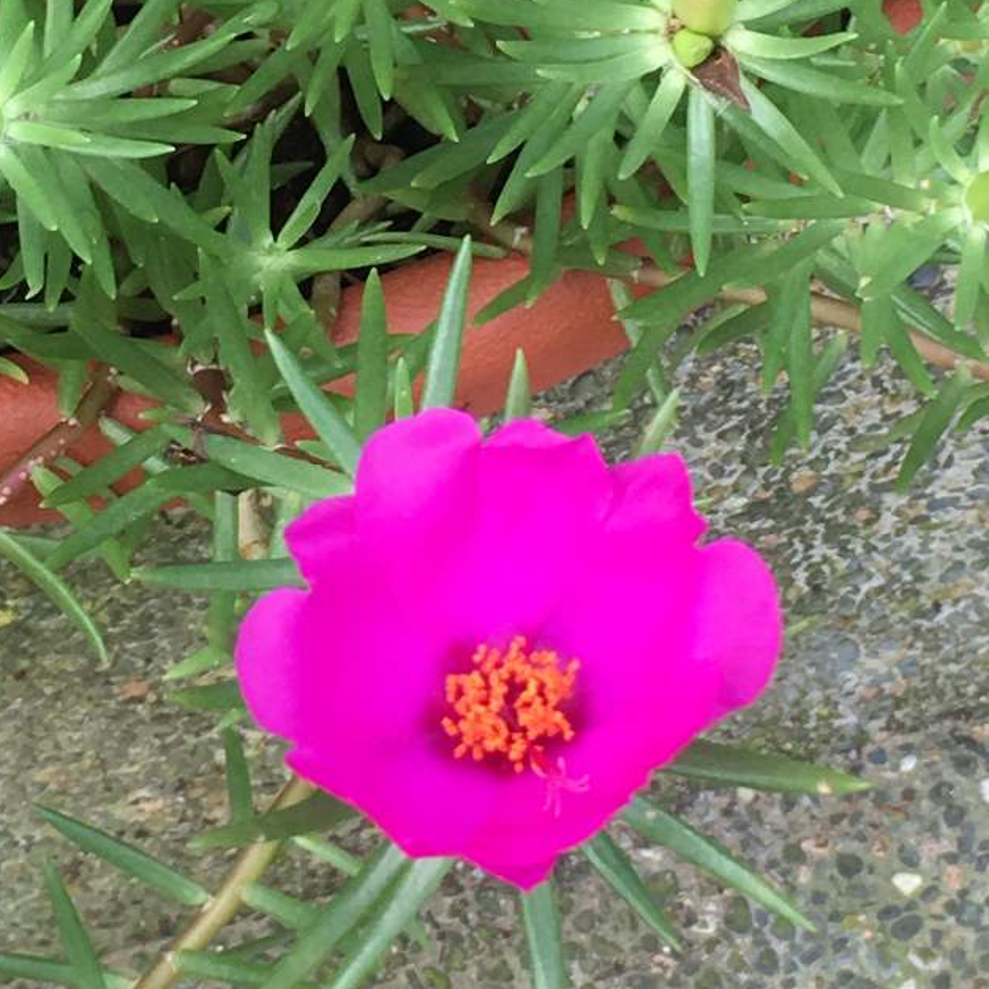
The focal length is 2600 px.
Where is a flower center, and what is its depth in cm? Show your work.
Pixel: (509, 703)
Endpoints: (455, 738), (579, 661)
Size in pixels = sqrt((579 - 455)^2 + (738 - 661)^2) = 146 px
Actual size: about 1.1 cm
Distance from the camera = focal length * actual size / size in pixels = 2600 * 1.1 / 146 = 19.6 cm
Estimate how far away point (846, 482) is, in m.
0.310
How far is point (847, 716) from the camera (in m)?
0.299
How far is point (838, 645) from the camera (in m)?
0.303
